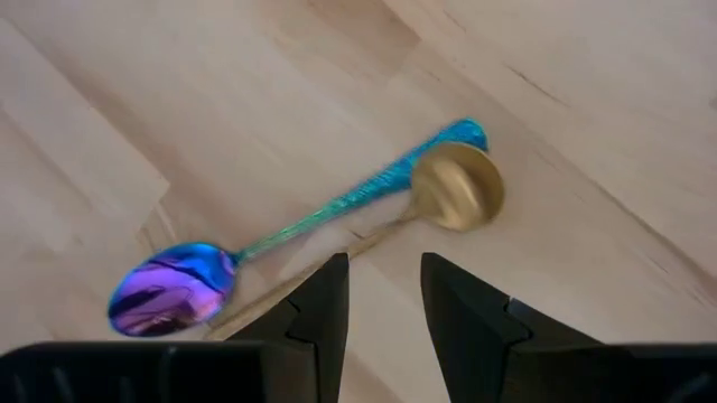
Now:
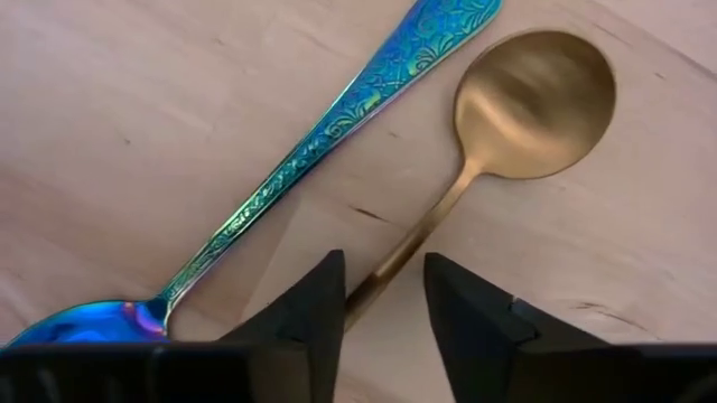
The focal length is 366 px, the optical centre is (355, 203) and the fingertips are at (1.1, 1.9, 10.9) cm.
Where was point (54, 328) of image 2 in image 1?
[180, 254]
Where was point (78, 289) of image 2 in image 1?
[199, 233]
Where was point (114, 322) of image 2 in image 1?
[212, 260]
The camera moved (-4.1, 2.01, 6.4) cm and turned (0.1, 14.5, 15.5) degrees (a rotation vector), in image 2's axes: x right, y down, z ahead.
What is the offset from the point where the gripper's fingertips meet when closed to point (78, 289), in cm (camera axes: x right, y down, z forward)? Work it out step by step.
Match in image 1: (199, 233)
Lens distortion: small, but the shift is too small to rely on once the turn is undone
Depth by eye ≈ 10.5 cm
Right of the camera = (x − centre x) × depth / focal length = (78 − 355) × 10.5 / 366 = -7.9 cm
Down from the camera = (y − centre y) × depth / focal length = (289 − 203) × 10.5 / 366 = 2.5 cm
Offset = (right, down, depth) − fingertips = (-7.9, 2.5, 10.5) − (1.1, 1.9, 10.9) = (-9.0, 0.6, -0.4) cm
Between the fingers? no
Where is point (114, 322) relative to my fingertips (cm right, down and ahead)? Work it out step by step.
Match in image 1: (212, 260)
Lens distortion: small
Without the rotation = (212, 260) rotated by (-0.1, -14.5, -15.5) degrees = (117, 324)
Parallax in x = 117 − 114 = 3 px, too small to triangulate
Depth by eye ≈ 9.6 cm
Right of the camera = (x − centre x) × depth / focal length = (114 − 355) × 9.6 / 366 = -6.3 cm
Down from the camera = (y − centre y) × depth / focal length = (322 − 203) × 9.6 / 366 = 3.1 cm
Offset = (right, down, depth) − fingertips = (-6.3, 3.1, 9.6) − (1.1, 1.9, 10.9) = (-7.4, 1.2, -1.3) cm
Between the fingers? no
